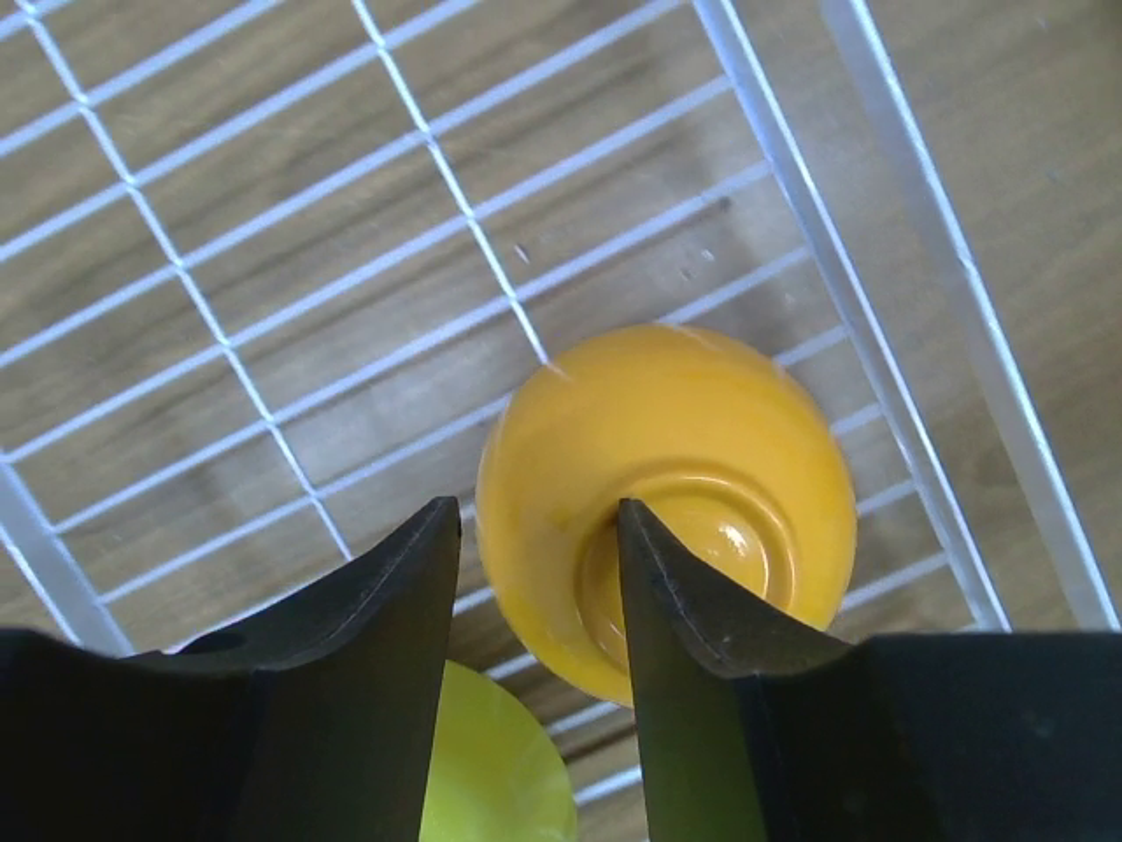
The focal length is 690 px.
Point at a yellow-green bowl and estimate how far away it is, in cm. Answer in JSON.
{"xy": [491, 772], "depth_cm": 19.4}
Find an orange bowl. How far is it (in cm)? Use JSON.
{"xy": [702, 458], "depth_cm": 15.6}
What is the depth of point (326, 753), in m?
0.07
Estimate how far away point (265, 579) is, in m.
0.27
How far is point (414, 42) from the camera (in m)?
0.23
